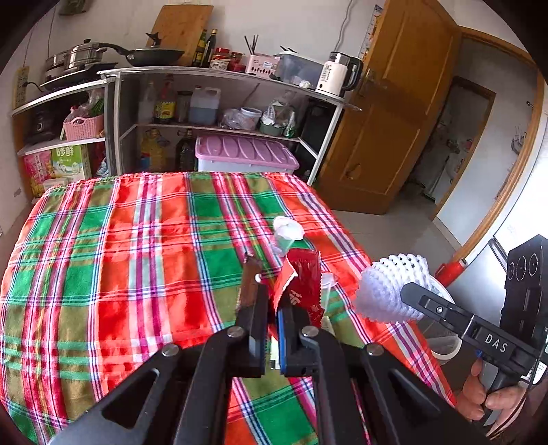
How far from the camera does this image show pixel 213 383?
0.050m

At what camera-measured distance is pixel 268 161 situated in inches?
39.44

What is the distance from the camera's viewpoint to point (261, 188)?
393 mm

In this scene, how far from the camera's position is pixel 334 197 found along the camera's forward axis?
137.5 cm

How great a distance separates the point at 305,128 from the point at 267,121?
0.876 feet

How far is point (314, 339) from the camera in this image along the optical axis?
72 millimetres

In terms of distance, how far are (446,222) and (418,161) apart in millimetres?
1029

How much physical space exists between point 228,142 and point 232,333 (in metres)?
1.129

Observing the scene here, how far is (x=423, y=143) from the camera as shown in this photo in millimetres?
1178

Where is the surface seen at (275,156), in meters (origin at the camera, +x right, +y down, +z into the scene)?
(0.022, -0.415, 1.062)

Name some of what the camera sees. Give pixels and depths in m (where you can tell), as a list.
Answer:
- purple-lidded box (243,151): 1.009 m
- plaid tablecloth (137,256): 0.215 m
- wooden door (394,113): 0.979 m
- red snack wrapper (303,284)
- white lid (287,233): 0.297 m

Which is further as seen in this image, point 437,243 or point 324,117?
point 437,243

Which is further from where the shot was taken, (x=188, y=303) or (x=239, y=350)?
(x=188, y=303)

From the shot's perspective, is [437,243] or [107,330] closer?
[107,330]

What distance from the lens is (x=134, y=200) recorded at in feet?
0.915

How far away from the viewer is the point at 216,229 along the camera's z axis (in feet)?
0.951

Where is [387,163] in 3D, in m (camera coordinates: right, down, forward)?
(0.825, -0.506, 1.264)

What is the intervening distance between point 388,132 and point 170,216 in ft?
4.457
